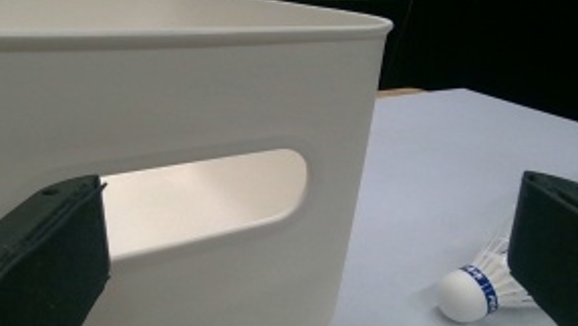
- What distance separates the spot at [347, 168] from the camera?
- About 0.165 m.
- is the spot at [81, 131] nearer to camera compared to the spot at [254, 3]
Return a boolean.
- True
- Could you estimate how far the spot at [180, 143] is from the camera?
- The spot at [180, 143] sits about 0.121 m away.
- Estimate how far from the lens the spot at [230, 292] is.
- Approximately 0.156 m.
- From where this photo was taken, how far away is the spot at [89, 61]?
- About 0.099 m.
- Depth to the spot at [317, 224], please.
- Maybe 0.167 m.
